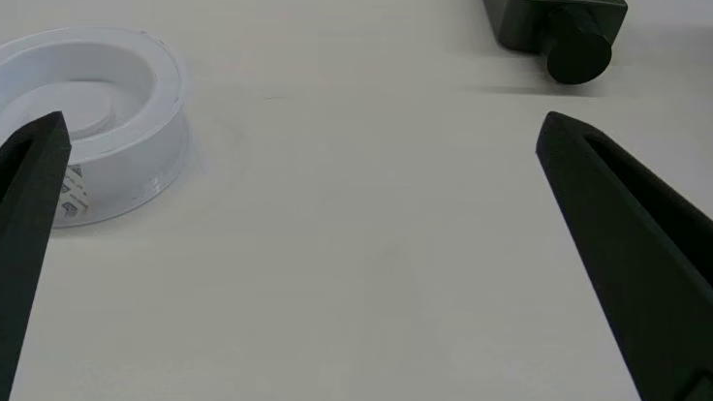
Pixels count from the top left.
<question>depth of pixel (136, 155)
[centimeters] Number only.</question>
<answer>23.8</answer>
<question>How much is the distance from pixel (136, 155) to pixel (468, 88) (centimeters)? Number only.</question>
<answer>18.8</answer>
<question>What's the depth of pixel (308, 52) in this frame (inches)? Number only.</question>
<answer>14.0</answer>
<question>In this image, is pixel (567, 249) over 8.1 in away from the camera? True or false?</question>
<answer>true</answer>
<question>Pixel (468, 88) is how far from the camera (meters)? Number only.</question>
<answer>0.348</answer>
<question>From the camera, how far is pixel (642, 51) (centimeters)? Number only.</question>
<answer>39.7</answer>
